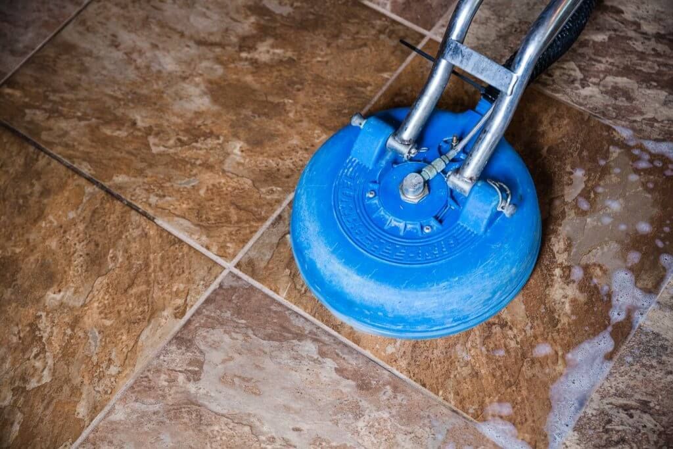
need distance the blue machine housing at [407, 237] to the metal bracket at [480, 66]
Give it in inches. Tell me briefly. Close to 9.3 inches.
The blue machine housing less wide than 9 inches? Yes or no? No
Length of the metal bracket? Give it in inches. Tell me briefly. Estimated 3.5 inches.
